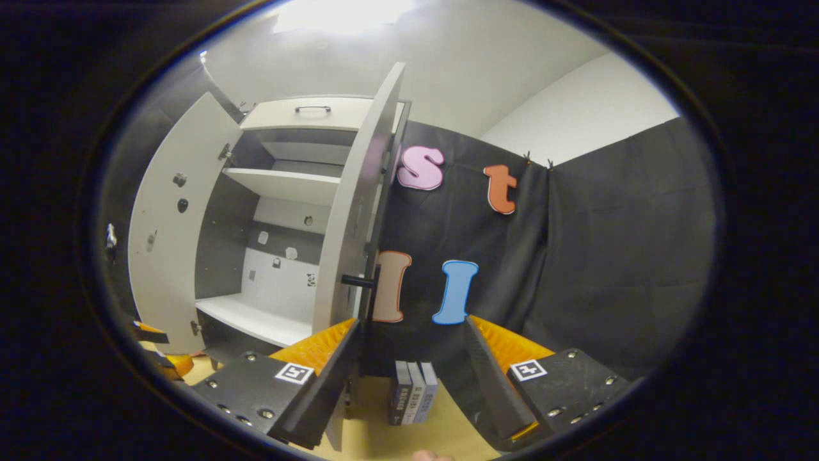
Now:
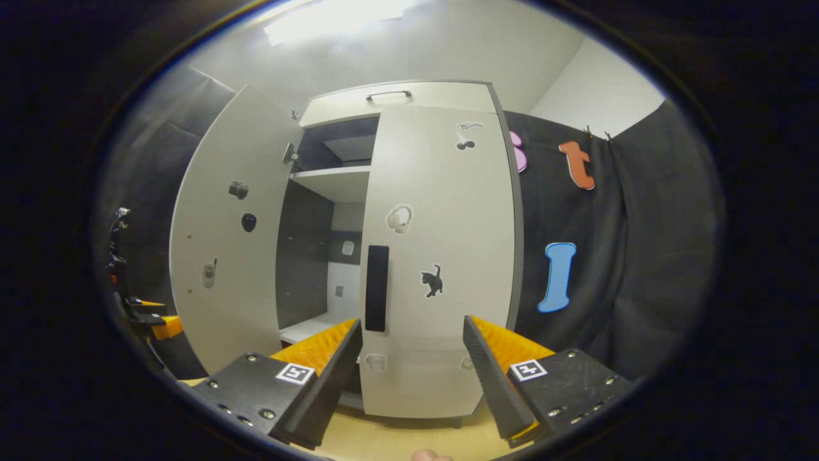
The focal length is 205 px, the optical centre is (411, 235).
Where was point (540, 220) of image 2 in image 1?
[442, 237]
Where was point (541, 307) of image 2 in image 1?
[436, 319]
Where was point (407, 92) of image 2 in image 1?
[327, 107]
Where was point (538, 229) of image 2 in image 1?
[437, 245]
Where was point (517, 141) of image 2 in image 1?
[439, 159]
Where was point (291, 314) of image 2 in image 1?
[207, 288]
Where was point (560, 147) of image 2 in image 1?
[486, 170]
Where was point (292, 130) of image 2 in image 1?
[231, 131]
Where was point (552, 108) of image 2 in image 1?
[505, 133]
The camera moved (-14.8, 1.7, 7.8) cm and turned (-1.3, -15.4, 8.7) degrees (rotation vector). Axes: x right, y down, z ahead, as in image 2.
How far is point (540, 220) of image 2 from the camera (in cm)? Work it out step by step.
In image 1: (442, 237)
Lens distortion: too large to triangulate
Depth ~ 63.5 cm
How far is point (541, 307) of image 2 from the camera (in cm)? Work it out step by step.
In image 1: (436, 319)
Lens distortion: too large to triangulate
Depth ~ 63.9 cm
